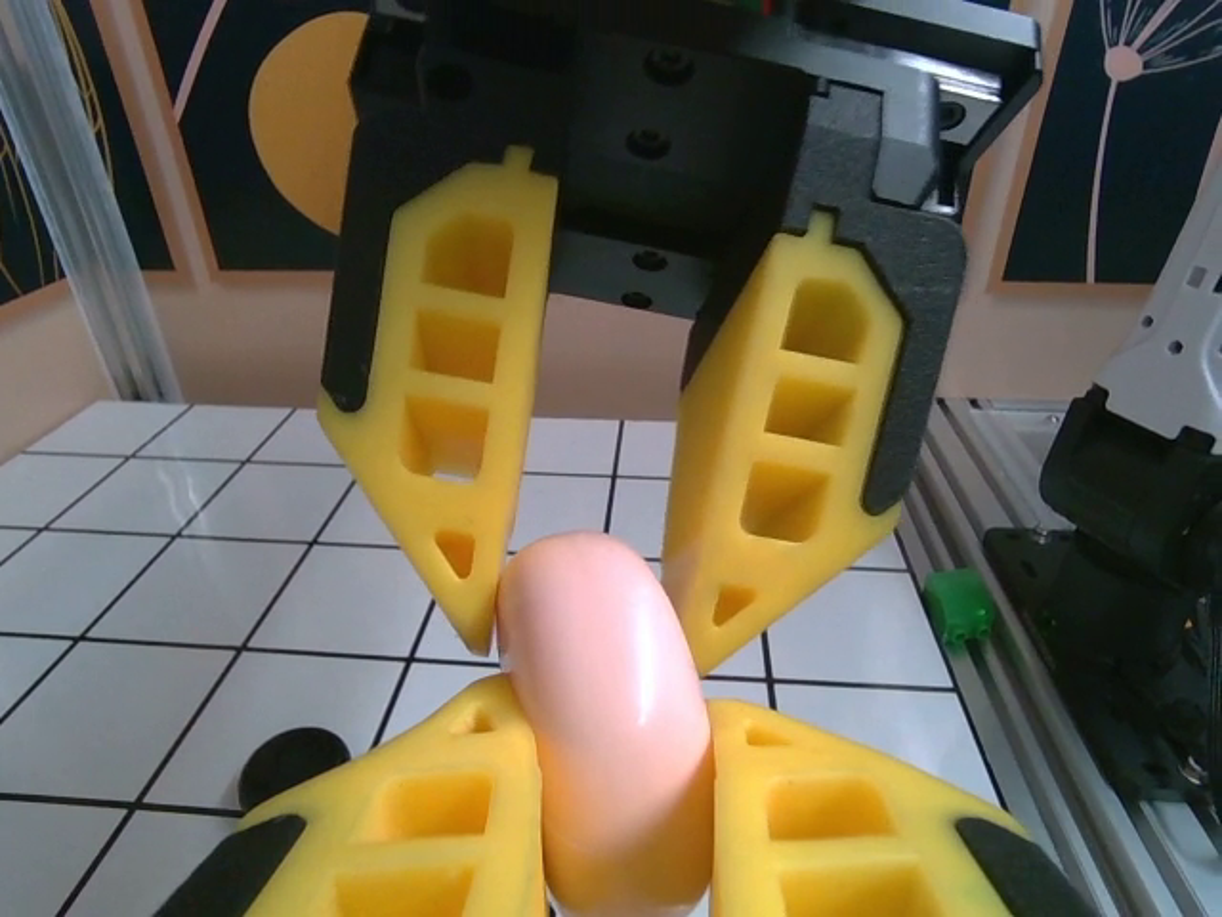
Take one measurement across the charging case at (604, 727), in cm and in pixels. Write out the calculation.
Real span ≈ 1.8 cm
Edges: (536, 741), (707, 707)
Apparent span = √((707 − 536)² + (741 − 707)²) = 174 px
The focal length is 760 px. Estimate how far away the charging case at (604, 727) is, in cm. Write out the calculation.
Depth = focal length × real span ÷ apparent span = 760 × 1.8 ÷ 174 = 7.9 cm
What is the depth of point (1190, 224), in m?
0.321
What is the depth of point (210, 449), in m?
0.626
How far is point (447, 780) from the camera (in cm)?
7.1
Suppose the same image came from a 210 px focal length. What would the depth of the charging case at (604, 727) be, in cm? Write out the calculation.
Depth = focal length × real span ÷ apparent span = 210 × 1.8 ÷ 174 = 2.2 cm
